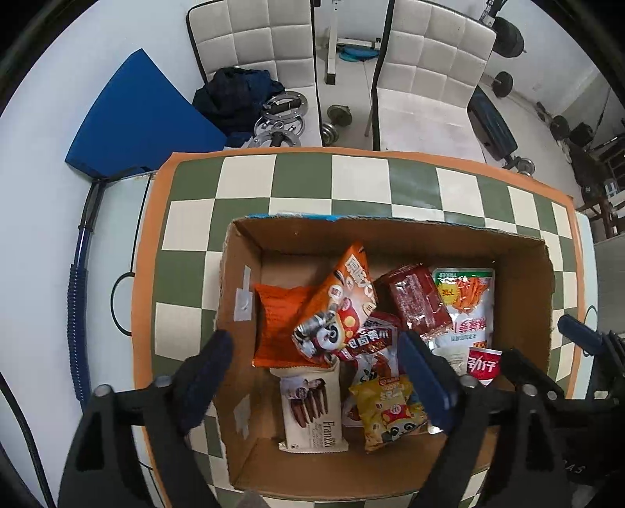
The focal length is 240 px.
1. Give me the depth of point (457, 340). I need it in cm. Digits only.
24.7
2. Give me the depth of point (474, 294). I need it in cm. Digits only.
25.1
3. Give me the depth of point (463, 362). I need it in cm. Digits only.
24.0
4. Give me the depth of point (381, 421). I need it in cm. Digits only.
20.7
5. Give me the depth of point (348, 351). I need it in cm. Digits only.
25.0
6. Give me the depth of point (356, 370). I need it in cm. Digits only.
24.0
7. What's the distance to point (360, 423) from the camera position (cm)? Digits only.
23.2
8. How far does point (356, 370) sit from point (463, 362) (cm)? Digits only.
13.9
